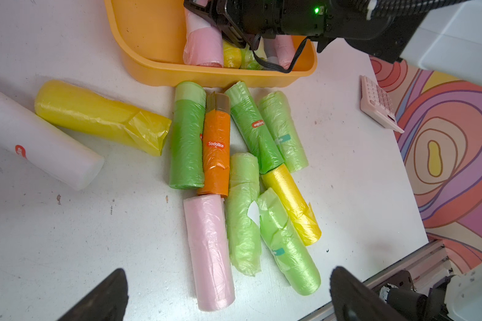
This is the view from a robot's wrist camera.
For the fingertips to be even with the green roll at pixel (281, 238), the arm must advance 16.1 centimeters.
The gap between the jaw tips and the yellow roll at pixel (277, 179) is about 25.2 centimeters.
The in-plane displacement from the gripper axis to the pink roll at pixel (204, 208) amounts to 2.8 centimeters left and 7.7 centimeters down.
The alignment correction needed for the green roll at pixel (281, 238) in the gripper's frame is 8.2 centimeters right and 14.0 centimeters down.
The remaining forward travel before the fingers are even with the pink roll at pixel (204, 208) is 14.8 centimeters.
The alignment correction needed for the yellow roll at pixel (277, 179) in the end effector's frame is 8.3 centimeters right and 8.3 centimeters down.
